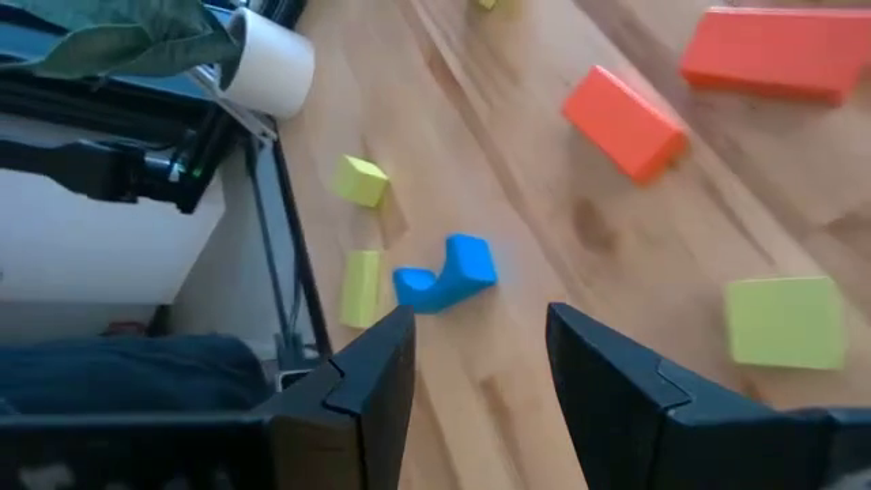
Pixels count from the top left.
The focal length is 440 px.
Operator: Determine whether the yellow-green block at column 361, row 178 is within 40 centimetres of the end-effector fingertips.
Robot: Yes
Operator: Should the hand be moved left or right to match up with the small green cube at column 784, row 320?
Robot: Right
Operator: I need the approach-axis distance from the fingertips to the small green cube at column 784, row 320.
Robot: Around 0.058 metres
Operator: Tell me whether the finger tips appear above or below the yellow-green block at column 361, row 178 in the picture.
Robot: Below
